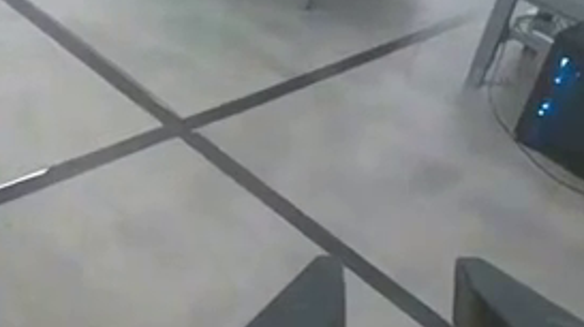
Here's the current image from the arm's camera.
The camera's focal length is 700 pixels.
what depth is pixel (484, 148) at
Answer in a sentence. Seen from the camera, pixel (484, 148) lies at a depth of 9 ft.
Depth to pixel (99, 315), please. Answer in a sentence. Looking through the camera, pixel (99, 315) is about 6 ft away.
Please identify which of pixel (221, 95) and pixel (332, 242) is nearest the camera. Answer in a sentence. From the camera's viewpoint, the closer of pixel (221, 95) and pixel (332, 242) is pixel (332, 242).
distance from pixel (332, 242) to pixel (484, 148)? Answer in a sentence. The straight-line distance between pixel (332, 242) and pixel (484, 148) is 3 ft.
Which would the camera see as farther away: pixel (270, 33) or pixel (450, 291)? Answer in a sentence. Of pixel (270, 33) and pixel (450, 291), the more distant from the viewpoint is pixel (270, 33).
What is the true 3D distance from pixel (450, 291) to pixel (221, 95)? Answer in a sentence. The actual distance between pixel (450, 291) and pixel (221, 95) is close to 4 ft.
